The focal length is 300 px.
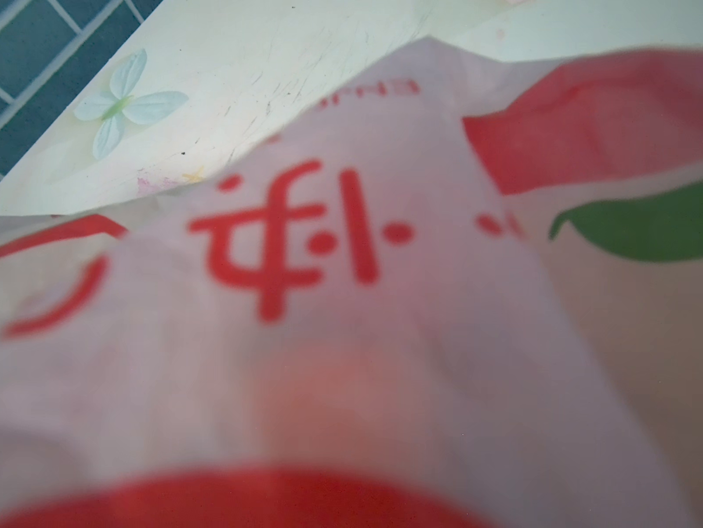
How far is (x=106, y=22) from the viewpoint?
0.278 m

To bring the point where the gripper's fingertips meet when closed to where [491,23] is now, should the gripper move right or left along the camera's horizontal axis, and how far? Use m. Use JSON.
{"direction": "right", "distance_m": 0.101}

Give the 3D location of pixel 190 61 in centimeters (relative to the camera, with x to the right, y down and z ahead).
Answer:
(-14.4, -16.7, 25.6)

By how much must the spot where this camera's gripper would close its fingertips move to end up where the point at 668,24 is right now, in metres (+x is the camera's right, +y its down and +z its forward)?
(0.190, -0.183, 0.098)

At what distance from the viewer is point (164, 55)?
0.267m

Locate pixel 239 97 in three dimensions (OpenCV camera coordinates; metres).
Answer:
(-0.088, -0.121, 0.227)

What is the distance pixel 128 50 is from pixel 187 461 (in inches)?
14.42

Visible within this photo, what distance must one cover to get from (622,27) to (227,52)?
0.279 m

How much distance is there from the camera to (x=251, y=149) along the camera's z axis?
0.185 metres

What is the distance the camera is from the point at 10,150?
264 mm

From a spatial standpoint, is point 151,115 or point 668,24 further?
point 151,115

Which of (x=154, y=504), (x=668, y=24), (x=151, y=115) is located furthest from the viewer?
(x=151, y=115)

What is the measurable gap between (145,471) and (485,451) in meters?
0.090

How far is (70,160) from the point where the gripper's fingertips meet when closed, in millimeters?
300

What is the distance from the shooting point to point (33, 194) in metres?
0.223

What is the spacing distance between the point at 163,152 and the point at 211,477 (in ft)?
0.733

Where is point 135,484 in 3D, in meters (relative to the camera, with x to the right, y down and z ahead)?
(-0.055, 0.052, 0.070)

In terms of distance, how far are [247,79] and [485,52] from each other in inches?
6.81

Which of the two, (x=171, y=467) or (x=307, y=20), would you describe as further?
(x=307, y=20)

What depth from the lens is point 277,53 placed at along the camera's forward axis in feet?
0.790

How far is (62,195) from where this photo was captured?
0.218 metres

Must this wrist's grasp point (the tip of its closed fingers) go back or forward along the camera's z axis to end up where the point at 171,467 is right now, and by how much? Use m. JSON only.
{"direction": "back", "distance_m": 0.021}

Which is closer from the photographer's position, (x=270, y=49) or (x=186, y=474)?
(x=186, y=474)

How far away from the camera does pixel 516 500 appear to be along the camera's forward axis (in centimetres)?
7.2

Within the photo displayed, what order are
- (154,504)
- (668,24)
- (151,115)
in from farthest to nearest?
1. (151,115)
2. (668,24)
3. (154,504)

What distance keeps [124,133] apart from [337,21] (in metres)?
0.195

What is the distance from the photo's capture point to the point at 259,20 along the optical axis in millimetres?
263
